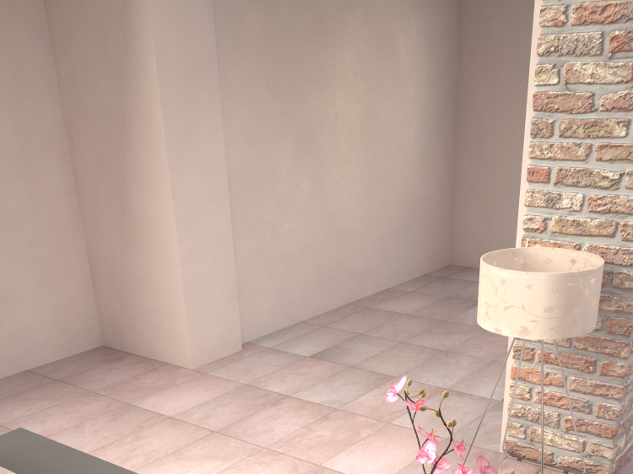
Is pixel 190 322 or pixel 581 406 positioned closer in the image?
pixel 581 406

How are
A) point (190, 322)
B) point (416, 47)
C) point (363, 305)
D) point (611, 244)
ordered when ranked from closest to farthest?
1. point (611, 244)
2. point (190, 322)
3. point (363, 305)
4. point (416, 47)

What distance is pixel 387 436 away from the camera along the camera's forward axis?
316cm

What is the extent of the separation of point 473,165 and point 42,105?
3.18 m

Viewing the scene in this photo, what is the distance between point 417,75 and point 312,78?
44.4 inches

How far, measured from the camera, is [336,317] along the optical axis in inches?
195

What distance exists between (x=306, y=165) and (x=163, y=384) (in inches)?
64.7

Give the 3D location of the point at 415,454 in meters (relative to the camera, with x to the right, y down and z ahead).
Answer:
(0.40, 0.85, 2.98)

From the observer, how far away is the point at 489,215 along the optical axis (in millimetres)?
6096

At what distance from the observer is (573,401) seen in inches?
108

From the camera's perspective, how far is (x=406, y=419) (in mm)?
3328

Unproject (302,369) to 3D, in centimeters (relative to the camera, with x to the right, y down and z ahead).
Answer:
(-8, 68, 402)

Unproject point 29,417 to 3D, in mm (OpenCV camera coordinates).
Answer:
(-1336, 814, 3516)

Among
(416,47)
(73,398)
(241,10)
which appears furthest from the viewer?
(416,47)

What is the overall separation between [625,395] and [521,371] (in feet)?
1.27

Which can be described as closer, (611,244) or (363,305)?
(611,244)

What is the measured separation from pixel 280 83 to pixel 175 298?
1.35 metres

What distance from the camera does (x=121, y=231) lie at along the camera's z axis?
13.9ft

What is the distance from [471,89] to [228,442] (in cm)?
377

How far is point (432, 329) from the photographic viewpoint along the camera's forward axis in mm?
4647

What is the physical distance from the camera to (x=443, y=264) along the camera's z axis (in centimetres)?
626

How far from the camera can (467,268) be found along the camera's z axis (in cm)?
619

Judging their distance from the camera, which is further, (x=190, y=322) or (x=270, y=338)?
(x=270, y=338)
